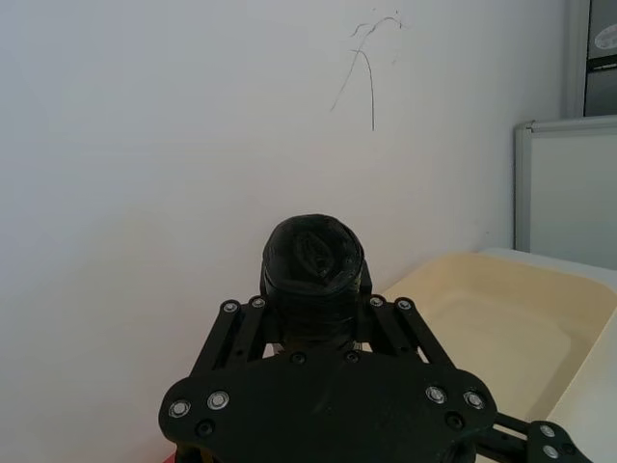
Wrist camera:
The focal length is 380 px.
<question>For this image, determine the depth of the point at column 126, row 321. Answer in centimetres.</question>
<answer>38.4 cm.</answer>
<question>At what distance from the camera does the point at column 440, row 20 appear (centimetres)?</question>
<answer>66.7 cm.</answer>
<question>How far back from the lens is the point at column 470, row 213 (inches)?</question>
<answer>33.5 in.</answer>
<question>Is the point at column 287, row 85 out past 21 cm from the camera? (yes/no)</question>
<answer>Yes.</answer>
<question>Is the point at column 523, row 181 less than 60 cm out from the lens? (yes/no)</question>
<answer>No.</answer>
